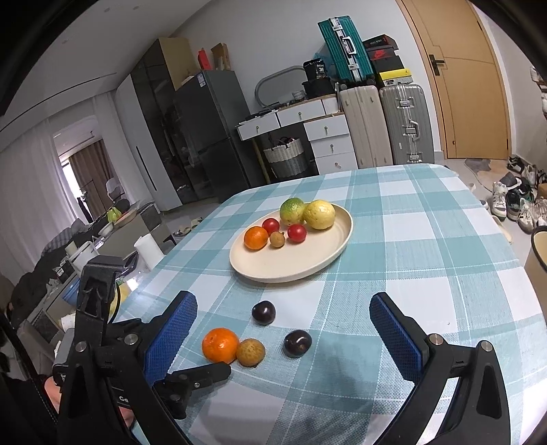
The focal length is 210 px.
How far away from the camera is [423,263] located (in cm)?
21.1

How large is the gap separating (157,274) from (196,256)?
11.7cm

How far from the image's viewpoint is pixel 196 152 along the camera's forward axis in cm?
208.7

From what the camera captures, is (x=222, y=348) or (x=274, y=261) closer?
(x=222, y=348)

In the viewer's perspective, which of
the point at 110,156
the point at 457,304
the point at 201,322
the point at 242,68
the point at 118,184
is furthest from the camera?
the point at 118,184

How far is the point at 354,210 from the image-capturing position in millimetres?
370

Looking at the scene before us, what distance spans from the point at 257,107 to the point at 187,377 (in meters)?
2.423

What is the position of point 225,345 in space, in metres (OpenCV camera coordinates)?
(-0.056, 0.104, 0.179)

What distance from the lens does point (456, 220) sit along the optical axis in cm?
24.1

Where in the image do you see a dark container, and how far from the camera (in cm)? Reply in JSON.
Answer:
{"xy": [320, 73], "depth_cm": 124.7}

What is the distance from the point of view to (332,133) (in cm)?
147.7

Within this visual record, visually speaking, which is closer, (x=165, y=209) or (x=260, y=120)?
(x=260, y=120)

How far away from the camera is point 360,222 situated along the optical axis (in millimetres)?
329

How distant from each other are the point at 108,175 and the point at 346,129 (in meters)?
4.676

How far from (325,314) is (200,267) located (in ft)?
0.883

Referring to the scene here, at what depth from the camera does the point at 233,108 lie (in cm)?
181.2

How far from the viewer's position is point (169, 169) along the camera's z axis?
2.503 meters

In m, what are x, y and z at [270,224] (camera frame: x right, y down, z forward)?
(-0.023, -0.023, 0.369)
